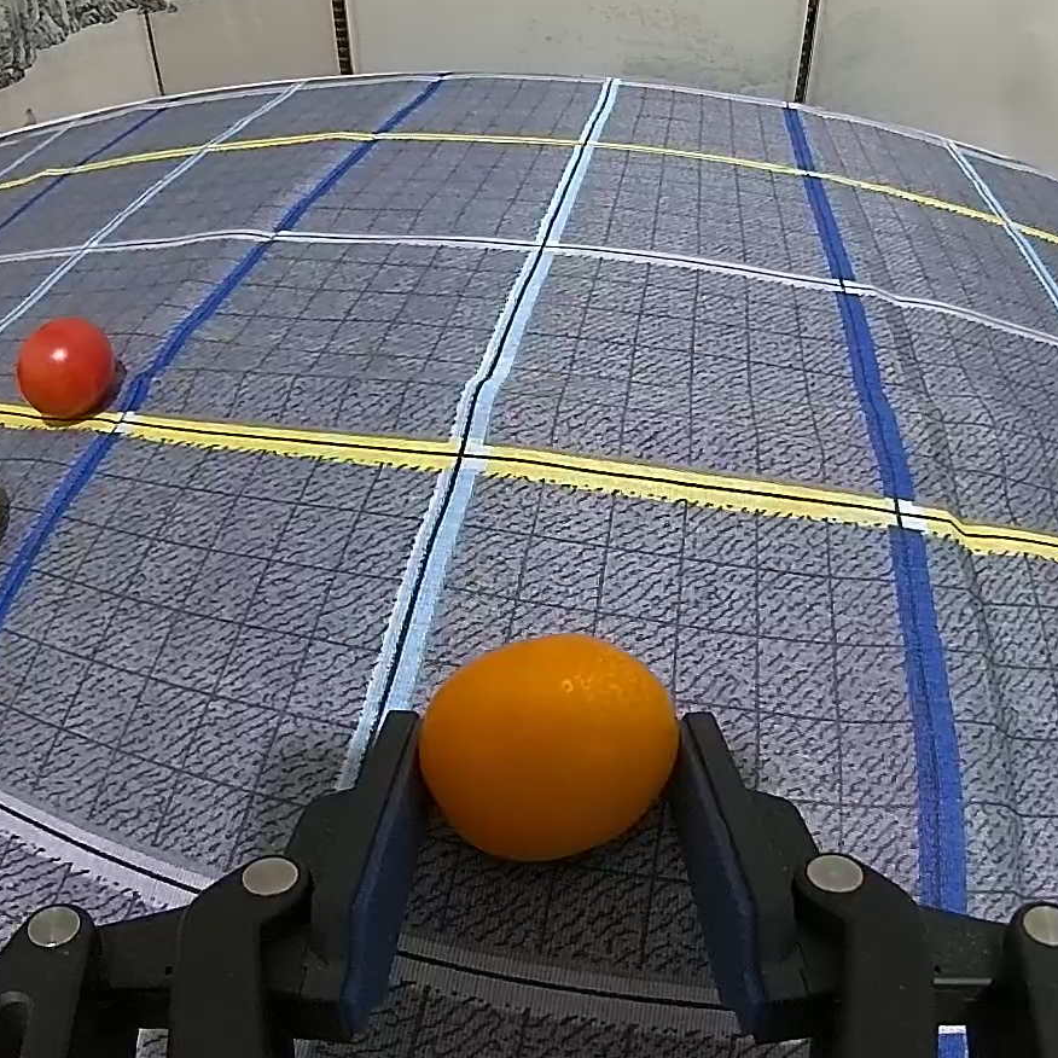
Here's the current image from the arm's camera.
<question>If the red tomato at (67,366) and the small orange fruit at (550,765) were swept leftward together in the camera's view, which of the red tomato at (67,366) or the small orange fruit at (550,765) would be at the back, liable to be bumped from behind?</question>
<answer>The small orange fruit.</answer>
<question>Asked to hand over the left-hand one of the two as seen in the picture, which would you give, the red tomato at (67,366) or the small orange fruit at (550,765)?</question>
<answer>The red tomato.</answer>
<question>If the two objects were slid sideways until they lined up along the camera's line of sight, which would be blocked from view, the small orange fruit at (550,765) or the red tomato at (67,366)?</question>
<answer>The red tomato.</answer>
